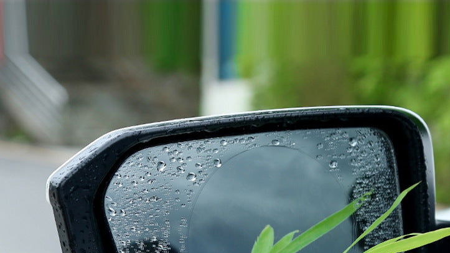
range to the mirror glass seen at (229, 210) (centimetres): 62.6
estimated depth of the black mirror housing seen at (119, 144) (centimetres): 55.5
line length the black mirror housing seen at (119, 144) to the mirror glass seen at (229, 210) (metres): 0.098
